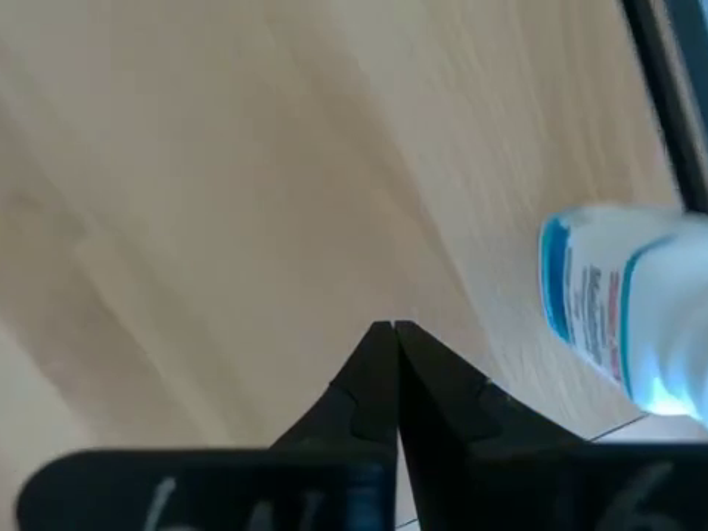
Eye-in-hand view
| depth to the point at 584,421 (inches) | 7.8 |
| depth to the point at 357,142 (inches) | 6.5 |
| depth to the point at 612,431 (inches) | 7.8 |
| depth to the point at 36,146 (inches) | 7.3 |
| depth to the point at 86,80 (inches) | 7.0 |
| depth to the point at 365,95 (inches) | 6.4 |
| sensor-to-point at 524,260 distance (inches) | 7.1 |
